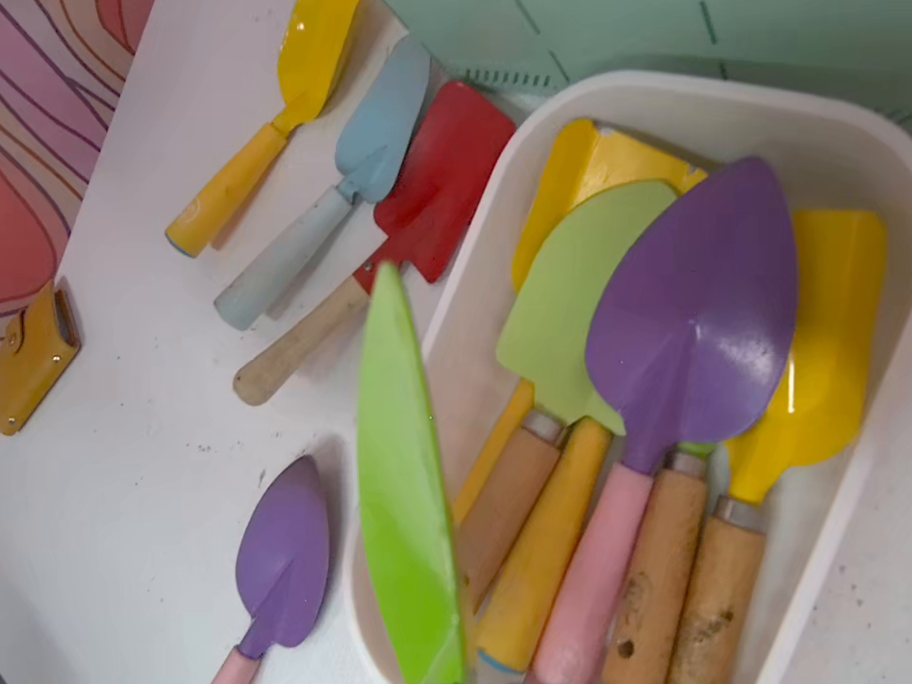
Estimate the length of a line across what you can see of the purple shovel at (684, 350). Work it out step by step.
Actual size: about 18.7 cm
Opposite edges: (540, 639), (773, 173)
Apparent size = sqrt((773 - 540)^2 + (639 - 173)^2) = 521 px
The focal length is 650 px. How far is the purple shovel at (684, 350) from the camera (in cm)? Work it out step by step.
Depth = focal length * actual size / apparent size = 650 * 18.7 / 521 = 23.3 cm
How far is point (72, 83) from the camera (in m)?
0.600
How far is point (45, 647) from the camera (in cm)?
47.7
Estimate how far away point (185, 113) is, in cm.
52.0
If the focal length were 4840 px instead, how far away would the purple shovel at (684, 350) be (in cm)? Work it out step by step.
Depth = focal length * actual size / apparent size = 4840 * 18.7 / 521 = 173.7 cm
